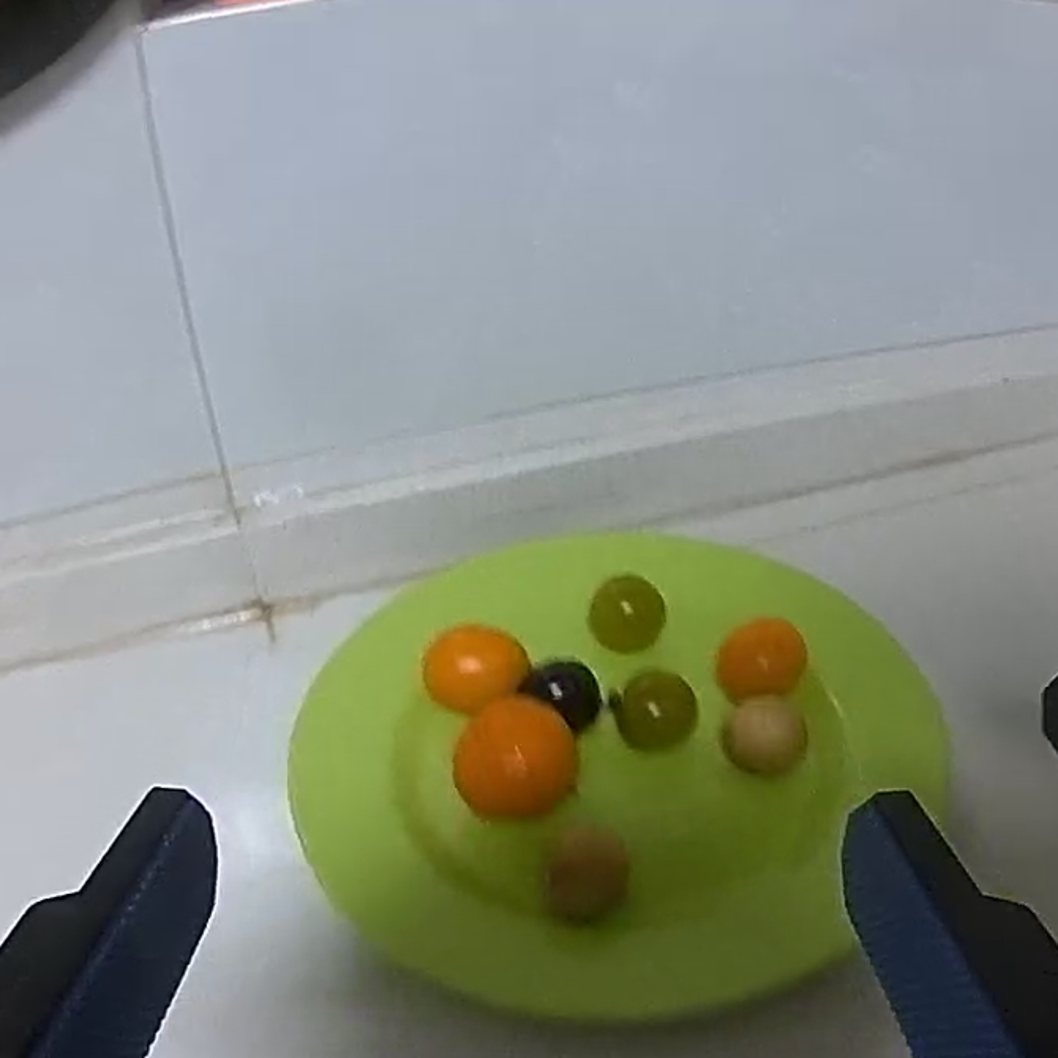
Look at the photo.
Question: From this photo, how wide is the orange located at 518,746? Tell me briefly.
Answer: The physical width of the orange located at 518,746 comes out to 1.5 inches.

Question: Please tell me the depth of the lime-green plate as seen from the camera. Tell me briefly.
Answer: The camera is separated from the lime-green plate by 10.3 inches.

